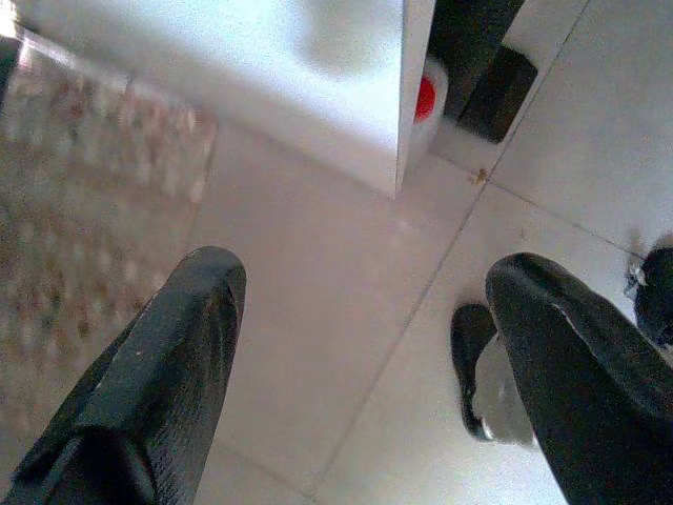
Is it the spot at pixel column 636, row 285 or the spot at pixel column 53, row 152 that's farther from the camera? the spot at pixel column 53, row 152
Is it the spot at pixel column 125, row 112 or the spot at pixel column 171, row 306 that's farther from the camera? the spot at pixel column 125, row 112
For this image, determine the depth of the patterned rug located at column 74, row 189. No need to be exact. 73cm
